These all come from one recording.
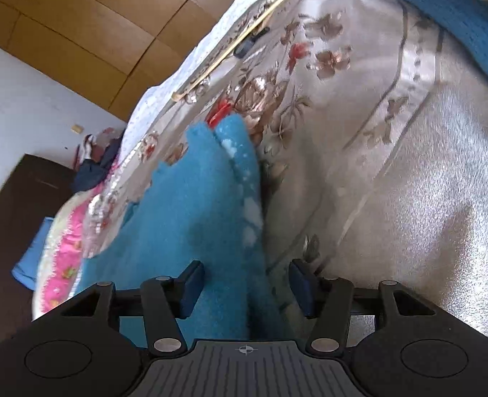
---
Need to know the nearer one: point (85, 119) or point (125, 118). Point (85, 119).
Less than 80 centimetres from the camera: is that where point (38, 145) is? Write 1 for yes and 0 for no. 0
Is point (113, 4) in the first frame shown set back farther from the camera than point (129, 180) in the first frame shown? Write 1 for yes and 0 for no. 1
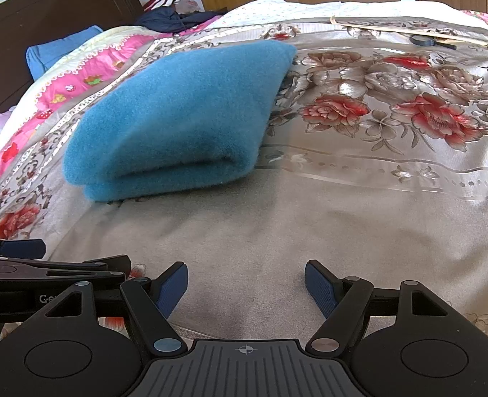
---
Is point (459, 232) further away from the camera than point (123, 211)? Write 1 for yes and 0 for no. 0
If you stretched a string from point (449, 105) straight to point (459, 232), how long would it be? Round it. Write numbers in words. Twenty centimetres.
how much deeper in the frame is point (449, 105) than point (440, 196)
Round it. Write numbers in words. Eight centimetres.
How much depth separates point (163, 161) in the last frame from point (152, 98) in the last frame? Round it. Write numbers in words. Six centimetres.
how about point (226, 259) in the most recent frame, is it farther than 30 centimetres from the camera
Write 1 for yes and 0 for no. 0
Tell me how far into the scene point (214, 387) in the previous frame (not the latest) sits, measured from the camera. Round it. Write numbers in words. Four centimetres.
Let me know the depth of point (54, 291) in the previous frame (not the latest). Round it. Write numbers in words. Seventy-three centimetres.
